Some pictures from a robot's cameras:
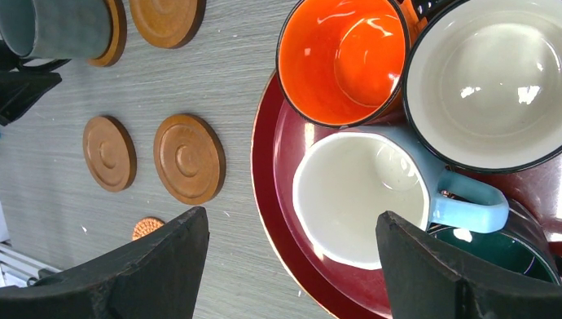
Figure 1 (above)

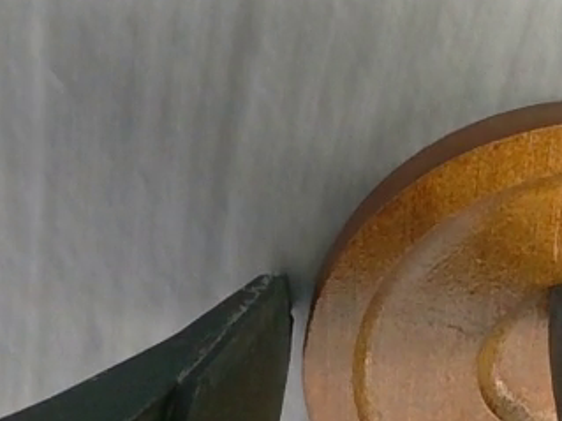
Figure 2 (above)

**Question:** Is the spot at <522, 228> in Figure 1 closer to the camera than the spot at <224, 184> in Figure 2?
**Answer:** no

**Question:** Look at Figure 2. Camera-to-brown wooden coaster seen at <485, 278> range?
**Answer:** 14.1 centimetres

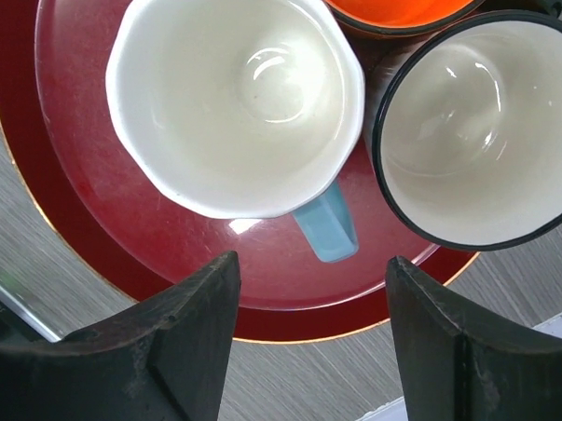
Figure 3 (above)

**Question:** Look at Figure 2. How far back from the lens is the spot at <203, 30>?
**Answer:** 13.3 centimetres

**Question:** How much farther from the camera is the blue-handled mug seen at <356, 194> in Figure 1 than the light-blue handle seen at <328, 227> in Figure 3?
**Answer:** 8.2 centimetres

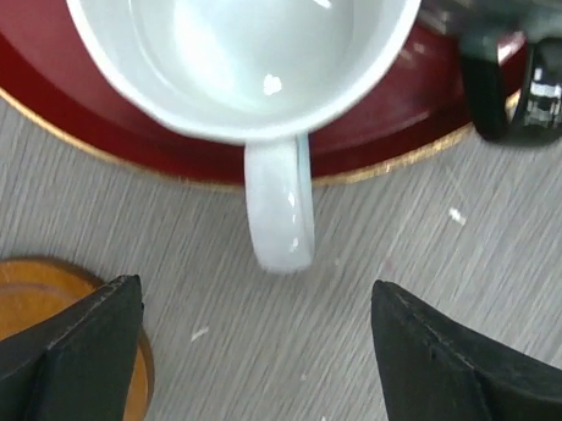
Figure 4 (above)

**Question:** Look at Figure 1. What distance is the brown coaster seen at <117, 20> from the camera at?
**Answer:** 44.1 centimetres

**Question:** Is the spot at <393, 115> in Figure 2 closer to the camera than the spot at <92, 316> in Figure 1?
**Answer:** no

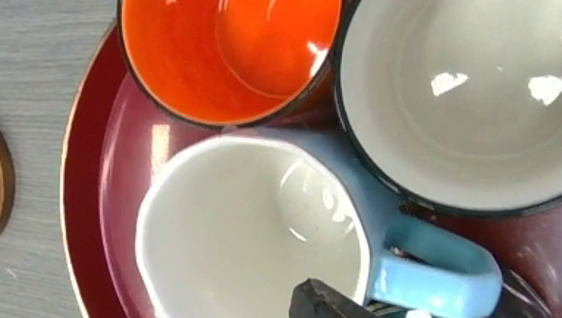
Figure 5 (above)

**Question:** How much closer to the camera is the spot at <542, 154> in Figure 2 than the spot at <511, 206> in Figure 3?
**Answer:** 3.6 centimetres

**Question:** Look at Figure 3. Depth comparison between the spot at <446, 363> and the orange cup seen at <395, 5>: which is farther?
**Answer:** the orange cup seen at <395, 5>

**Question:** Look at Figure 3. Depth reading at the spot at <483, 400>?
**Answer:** 5.8 centimetres

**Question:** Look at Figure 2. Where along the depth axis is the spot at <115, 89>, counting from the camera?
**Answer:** 14.0 centimetres

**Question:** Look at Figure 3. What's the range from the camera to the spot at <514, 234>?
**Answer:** 15.4 centimetres

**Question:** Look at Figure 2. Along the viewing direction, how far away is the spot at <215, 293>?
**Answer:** 15.7 centimetres

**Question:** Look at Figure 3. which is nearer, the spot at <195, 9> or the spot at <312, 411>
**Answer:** the spot at <195, 9>

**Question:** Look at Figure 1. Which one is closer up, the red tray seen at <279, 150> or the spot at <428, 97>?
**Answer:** the spot at <428, 97>

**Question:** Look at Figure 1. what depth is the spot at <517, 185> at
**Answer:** 24.9 centimetres

